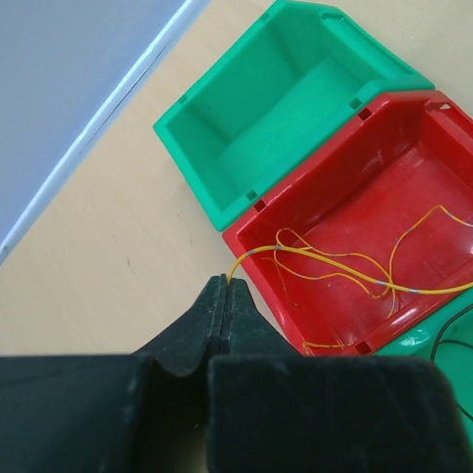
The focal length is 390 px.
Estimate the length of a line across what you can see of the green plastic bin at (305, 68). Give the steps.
Real size ≈ 17.8 cm
Edge pixels: (177, 164), (368, 35)
Size in the image = √((368 - 177)² + (164 - 35)²) = 230 px
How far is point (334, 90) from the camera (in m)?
0.34
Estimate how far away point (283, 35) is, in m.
0.31
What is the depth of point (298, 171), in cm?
25.3
